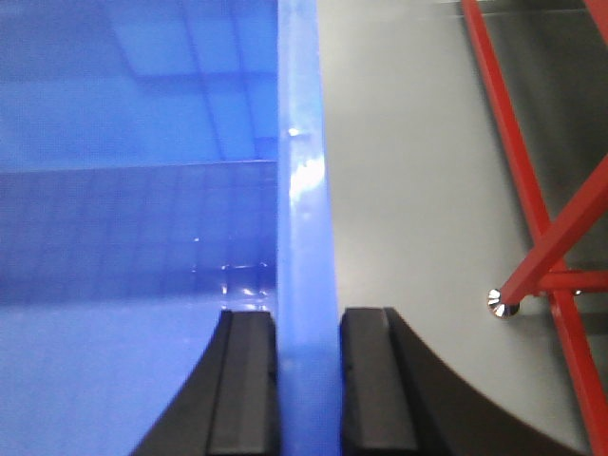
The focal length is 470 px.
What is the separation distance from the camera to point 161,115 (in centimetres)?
28.3

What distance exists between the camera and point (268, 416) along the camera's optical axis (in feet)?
0.27

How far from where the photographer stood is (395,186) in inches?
55.64

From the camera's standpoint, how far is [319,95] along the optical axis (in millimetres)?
170

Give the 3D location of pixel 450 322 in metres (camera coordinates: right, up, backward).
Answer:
(0.373, -0.268, -1.187)

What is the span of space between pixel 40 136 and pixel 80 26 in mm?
90

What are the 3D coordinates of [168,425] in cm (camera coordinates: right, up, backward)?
(-2.1, -3.3, -7.5)

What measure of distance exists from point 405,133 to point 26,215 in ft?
4.38

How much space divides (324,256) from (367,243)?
3.982 feet

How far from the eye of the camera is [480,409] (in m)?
0.07

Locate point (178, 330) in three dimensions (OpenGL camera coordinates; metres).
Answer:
(-0.071, -0.067, -0.275)

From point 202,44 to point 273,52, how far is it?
40 mm

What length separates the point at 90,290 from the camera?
296 mm

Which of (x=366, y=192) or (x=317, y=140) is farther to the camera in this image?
(x=366, y=192)

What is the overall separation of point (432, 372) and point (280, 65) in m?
0.12

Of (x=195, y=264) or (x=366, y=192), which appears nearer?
(x=195, y=264)

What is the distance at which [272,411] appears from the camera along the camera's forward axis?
0.283 feet

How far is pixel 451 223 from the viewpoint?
4.373ft

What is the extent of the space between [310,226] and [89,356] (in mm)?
231

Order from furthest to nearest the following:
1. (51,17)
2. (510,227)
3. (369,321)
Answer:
(510,227) > (51,17) > (369,321)

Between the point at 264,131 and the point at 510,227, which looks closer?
the point at 264,131

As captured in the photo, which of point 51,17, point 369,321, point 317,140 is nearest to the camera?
point 369,321

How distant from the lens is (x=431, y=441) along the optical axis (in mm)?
71
